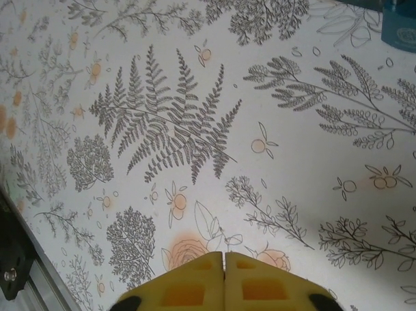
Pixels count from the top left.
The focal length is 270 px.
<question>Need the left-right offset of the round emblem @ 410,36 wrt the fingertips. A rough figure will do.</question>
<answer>Right: 8 cm</answer>
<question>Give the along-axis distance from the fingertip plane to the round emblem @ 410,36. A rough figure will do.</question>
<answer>5 cm</answer>
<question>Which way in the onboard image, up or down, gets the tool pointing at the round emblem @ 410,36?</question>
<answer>Up</answer>
